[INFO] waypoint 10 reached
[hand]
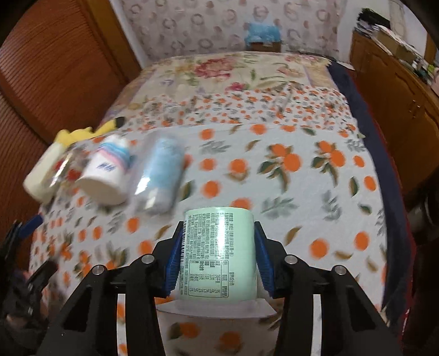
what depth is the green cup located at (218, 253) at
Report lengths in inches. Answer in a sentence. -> The camera sees the green cup located at (218, 253) at a depth of 3 inches.
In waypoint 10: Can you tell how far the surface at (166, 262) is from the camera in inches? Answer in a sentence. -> The surface at (166, 262) sits 3 inches from the camera.
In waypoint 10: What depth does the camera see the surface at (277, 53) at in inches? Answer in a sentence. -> The surface at (277, 53) sits 37 inches from the camera.
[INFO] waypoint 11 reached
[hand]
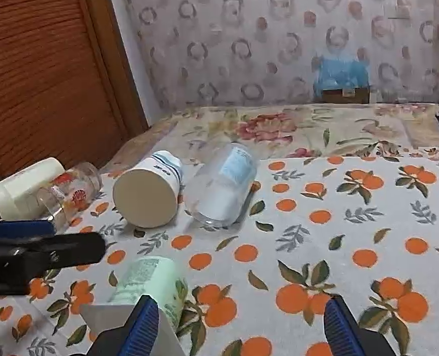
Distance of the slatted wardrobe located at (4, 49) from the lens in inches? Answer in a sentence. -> The camera sees the slatted wardrobe located at (4, 49) at a depth of 33 inches.
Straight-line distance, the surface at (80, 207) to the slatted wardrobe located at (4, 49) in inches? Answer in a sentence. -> The Euclidean distance from the surface at (80, 207) to the slatted wardrobe located at (4, 49) measures 35 inches.
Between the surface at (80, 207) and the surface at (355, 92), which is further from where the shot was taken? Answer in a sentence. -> Comparing the surface at (355, 92) with the surface at (80, 207), the object at greater depth is the surface at (355, 92).
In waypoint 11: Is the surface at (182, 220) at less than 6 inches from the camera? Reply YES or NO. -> NO
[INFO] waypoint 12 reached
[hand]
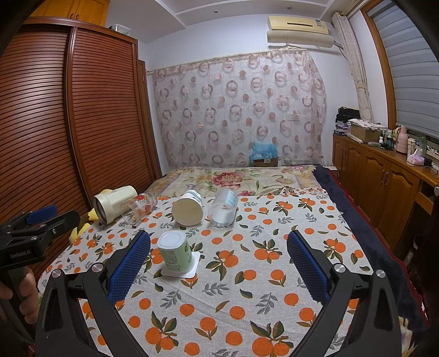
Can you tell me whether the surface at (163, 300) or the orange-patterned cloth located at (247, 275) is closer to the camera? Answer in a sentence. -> In the depth comparison of the surface at (163, 300) and the orange-patterned cloth located at (247, 275), the closer one is the surface at (163, 300).
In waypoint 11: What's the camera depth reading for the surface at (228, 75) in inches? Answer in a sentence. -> The z-distance from the camera to the surface at (228, 75) is 86 inches.
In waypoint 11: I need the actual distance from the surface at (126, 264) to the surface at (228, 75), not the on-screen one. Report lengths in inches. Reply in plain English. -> Straight-line distance, the surface at (126, 264) to the surface at (228, 75): 82 inches.
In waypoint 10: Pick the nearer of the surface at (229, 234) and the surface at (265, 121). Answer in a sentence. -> Of the surface at (265, 121) and the surface at (229, 234), the one nearer the lens is the surface at (229, 234).
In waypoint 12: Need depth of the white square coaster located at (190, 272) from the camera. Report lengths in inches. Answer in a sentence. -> Looking through the camera, the white square coaster located at (190, 272) is about 10 inches away.
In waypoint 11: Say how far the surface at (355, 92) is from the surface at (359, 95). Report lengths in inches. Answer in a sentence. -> The surface at (355, 92) and the surface at (359, 95) sit about 1 inch from each other.
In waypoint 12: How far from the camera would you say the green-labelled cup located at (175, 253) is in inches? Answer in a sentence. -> The depth of the green-labelled cup located at (175, 253) is 9 inches.
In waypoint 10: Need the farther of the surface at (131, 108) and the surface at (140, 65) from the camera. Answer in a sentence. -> Between the surface at (131, 108) and the surface at (140, 65), the greater distance from the camera belongs to the surface at (140, 65).
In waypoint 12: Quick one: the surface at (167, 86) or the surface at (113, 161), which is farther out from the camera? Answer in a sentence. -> Of the surface at (113, 161) and the surface at (167, 86), the one farther from the camera is the surface at (167, 86).
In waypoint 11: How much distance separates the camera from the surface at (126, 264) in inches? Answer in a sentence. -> Measured from the camera, the surface at (126, 264) is 11 inches away.
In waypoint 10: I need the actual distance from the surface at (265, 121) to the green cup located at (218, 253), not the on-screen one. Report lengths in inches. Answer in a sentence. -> As the crow flies, the surface at (265, 121) to the green cup located at (218, 253) is 24 inches.
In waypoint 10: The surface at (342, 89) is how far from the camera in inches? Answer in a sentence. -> The camera sees the surface at (342, 89) at a depth of 26 inches.
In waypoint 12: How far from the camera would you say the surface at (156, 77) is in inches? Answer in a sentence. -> The distance between the lens and the surface at (156, 77) is 79 inches.
